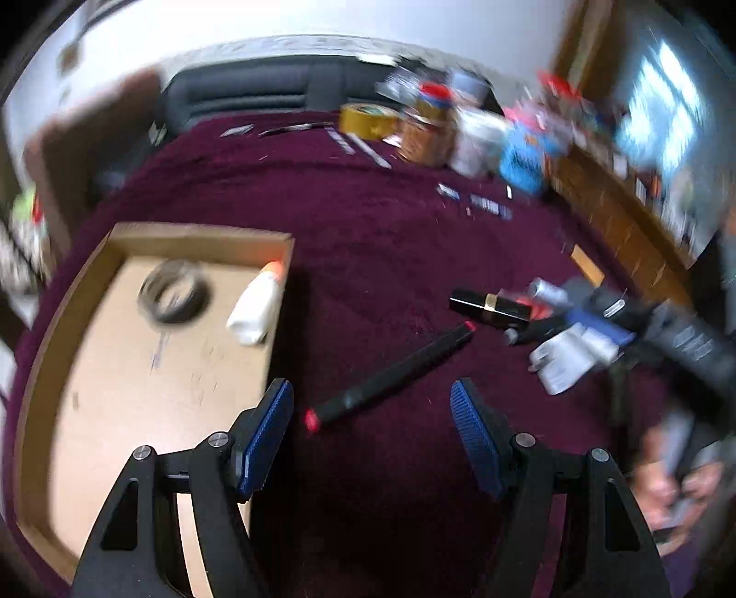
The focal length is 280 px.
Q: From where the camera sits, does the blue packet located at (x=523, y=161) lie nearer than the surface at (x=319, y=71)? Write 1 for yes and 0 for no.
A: 1
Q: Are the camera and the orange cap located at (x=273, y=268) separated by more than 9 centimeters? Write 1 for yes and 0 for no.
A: 1
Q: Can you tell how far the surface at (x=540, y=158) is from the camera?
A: Around 32.6 centimeters
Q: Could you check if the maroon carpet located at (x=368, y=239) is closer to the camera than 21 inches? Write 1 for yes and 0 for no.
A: 1
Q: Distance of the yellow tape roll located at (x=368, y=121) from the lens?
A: Around 41.3 centimeters
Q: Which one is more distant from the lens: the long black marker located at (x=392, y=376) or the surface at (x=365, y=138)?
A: The surface at (x=365, y=138)
